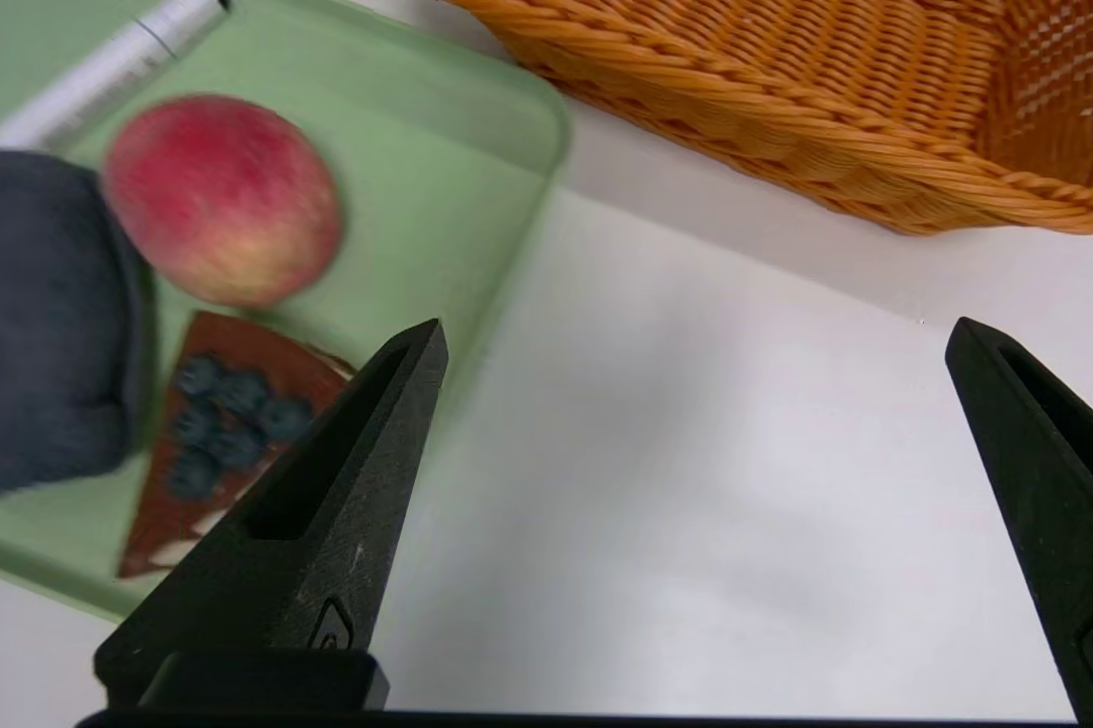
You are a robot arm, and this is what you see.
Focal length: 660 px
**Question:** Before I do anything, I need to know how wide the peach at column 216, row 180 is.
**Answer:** 2.6 inches

